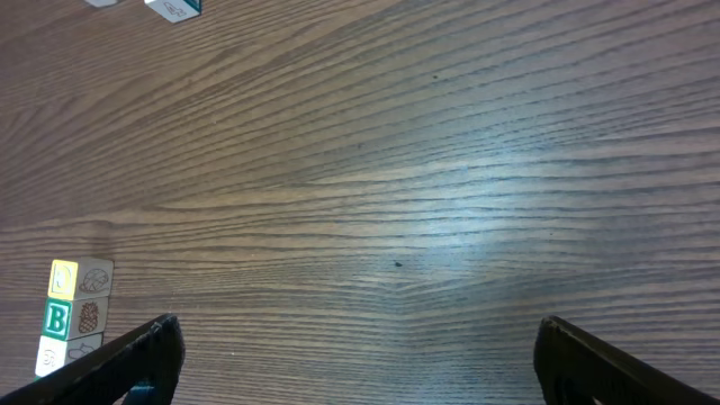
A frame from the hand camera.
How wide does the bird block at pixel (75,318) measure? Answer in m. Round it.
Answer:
0.03
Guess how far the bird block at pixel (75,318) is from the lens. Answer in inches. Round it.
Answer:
11
